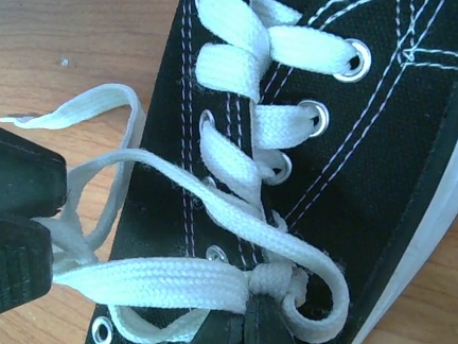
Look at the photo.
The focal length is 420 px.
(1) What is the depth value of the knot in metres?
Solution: 0.089 m.
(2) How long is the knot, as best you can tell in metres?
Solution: 0.013 m.
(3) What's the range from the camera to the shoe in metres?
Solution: 0.094 m.
